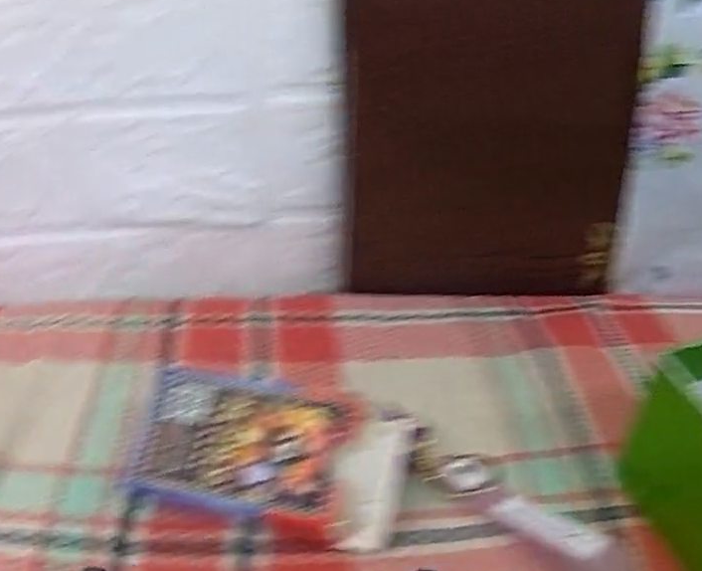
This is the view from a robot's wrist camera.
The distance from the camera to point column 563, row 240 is 44.8 cm.
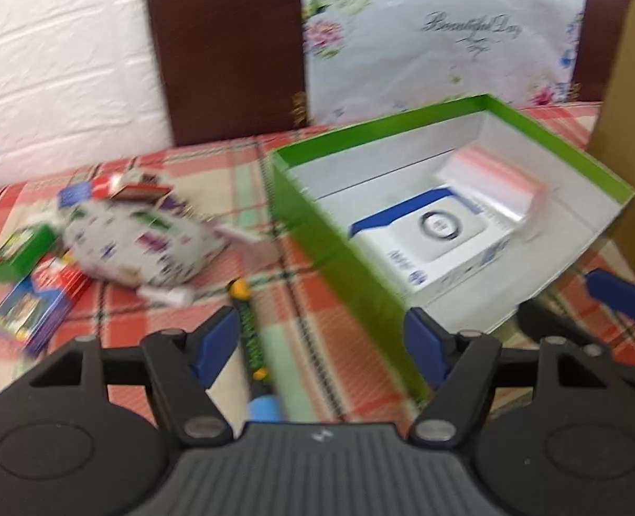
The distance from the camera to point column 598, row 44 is 49.1 cm.
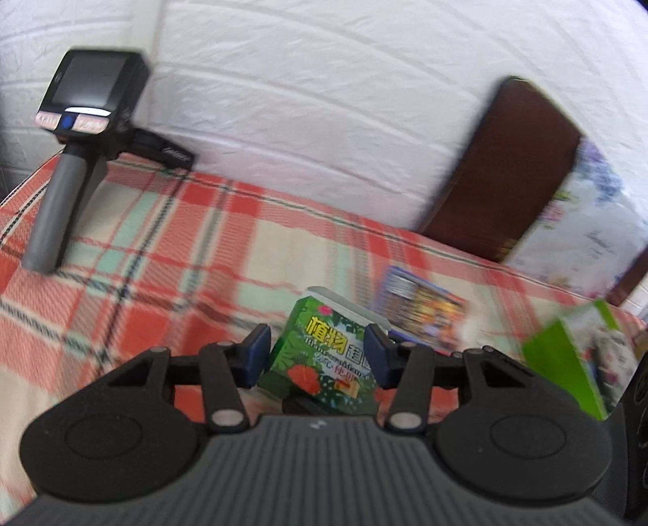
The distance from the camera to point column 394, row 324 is 23.6 cm.
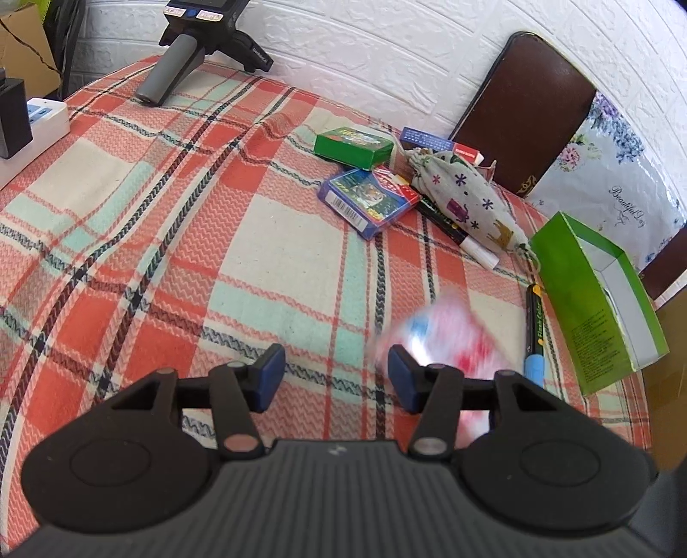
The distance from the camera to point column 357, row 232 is 25.5 cm.
